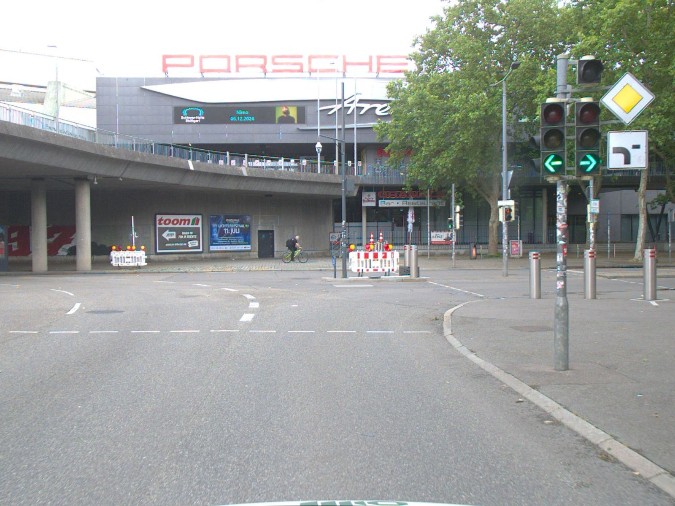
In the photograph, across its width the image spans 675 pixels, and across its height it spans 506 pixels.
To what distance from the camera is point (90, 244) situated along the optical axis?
39150 mm

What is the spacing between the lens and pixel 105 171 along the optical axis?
38.4m

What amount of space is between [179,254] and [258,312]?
34.9 m

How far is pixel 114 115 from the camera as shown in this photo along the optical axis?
62321mm

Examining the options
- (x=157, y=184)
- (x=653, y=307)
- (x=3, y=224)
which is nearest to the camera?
(x=653, y=307)

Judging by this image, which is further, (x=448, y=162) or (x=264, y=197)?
(x=264, y=197)

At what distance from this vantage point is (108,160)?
37792 millimetres

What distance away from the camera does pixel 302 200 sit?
5640 centimetres

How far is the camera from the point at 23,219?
4727 centimetres

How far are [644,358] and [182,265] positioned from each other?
3831cm

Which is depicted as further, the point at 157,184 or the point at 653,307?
the point at 157,184

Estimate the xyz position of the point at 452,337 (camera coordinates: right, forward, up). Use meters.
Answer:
(1.96, 11.65, -1.37)

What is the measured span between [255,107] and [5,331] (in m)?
53.4

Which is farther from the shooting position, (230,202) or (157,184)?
(230,202)

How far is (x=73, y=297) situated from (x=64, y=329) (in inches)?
337

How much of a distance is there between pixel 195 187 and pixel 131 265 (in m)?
7.86

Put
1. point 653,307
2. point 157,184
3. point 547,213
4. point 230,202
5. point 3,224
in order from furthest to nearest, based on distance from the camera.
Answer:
1. point 547,213
2. point 230,202
3. point 3,224
4. point 157,184
5. point 653,307

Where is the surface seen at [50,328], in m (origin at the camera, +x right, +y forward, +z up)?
(-5.25, 12.32, -1.32)

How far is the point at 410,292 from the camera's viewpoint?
22.9 meters

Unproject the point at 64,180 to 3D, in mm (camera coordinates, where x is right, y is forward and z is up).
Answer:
(-16423, 40470, 4135)

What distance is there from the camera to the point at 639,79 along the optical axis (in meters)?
7.76

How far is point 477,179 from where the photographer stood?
5525 centimetres

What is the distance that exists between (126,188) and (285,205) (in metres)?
13.9
